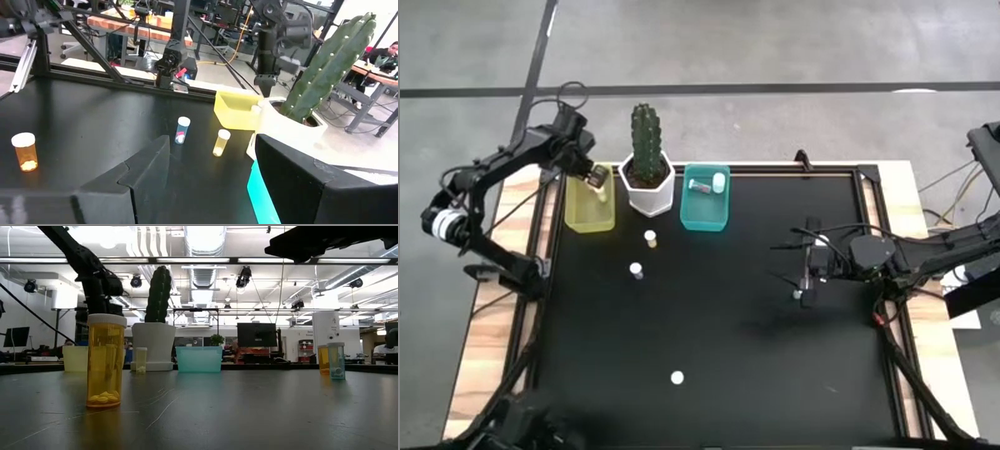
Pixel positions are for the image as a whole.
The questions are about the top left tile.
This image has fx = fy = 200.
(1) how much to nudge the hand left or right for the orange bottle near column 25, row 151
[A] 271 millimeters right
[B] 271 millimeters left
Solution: [B] 271 millimeters left
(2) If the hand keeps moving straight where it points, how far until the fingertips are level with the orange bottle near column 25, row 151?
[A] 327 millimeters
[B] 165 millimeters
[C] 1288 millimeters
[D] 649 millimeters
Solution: [B] 165 millimeters
